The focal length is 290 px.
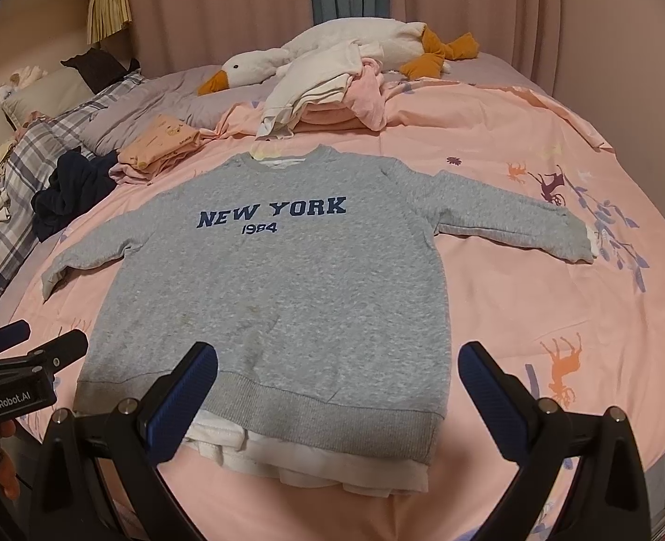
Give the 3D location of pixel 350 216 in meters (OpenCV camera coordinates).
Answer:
(0.024, -0.069, 0.367)

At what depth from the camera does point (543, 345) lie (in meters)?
0.218

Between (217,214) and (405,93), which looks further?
(405,93)

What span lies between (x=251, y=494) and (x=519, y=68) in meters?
1.783

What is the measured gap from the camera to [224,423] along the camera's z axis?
0.627 ft

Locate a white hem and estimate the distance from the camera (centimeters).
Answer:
[321, 467], 17.2 centimeters

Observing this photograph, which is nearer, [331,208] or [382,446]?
[382,446]

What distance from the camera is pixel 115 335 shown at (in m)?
0.266

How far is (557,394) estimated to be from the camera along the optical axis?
0.182 meters

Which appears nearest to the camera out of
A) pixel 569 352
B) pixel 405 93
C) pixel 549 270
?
pixel 569 352

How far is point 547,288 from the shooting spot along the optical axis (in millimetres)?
259

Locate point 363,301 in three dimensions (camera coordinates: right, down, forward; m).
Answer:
(0.029, 0.029, 0.270)

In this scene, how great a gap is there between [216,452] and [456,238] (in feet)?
1.107

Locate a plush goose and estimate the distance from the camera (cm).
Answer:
(347, 30), 65.3 cm

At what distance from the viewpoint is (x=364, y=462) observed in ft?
0.562

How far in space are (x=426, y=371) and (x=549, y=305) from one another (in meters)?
0.165

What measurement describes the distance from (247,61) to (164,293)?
85.5 centimetres

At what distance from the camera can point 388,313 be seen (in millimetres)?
260

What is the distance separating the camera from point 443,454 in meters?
0.175
